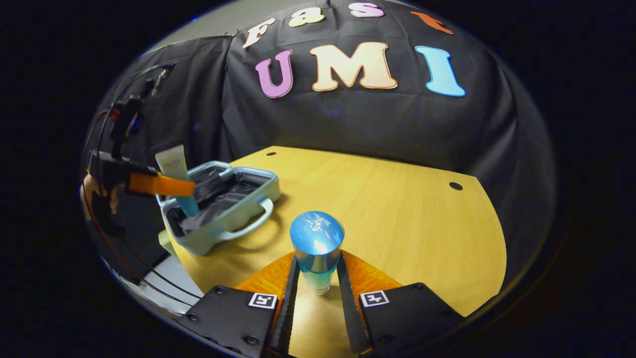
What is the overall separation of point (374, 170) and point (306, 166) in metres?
0.277

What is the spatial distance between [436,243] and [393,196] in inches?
8.36

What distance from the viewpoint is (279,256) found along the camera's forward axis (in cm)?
28.8

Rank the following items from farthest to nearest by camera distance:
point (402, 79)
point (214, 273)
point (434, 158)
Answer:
point (434, 158) → point (402, 79) → point (214, 273)

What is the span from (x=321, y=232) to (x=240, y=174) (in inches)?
19.31

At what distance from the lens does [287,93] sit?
2.312ft

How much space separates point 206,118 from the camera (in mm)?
819

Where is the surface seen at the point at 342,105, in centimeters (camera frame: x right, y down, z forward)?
(11.3, -40.0, 64.0)

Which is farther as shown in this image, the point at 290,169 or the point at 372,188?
the point at 290,169

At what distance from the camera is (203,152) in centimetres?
93.1

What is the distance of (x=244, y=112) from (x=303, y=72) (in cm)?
51.8

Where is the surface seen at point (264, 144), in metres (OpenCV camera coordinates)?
(-0.345, -0.280, 0.971)

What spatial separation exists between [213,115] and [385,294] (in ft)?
4.106

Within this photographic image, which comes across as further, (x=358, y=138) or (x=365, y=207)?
(x=358, y=138)

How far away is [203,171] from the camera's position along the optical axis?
1.908ft

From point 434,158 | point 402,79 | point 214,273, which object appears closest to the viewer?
point 214,273

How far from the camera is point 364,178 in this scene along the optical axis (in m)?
0.544

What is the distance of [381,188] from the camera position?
0.481m

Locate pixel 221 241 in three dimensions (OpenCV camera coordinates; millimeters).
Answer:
(-233, 161, 314)

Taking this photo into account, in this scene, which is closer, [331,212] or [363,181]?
[331,212]

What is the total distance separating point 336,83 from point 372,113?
22.9cm

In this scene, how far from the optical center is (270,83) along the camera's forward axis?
0.703 metres

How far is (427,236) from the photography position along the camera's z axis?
0.291 metres
